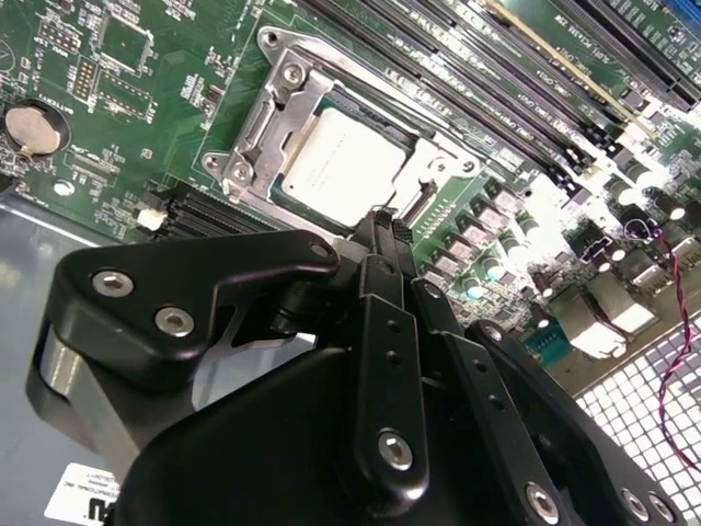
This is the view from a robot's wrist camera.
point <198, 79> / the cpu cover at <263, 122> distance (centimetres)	2.9
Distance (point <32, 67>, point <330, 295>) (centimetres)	15.0
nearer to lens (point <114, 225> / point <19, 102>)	point <19, 102>
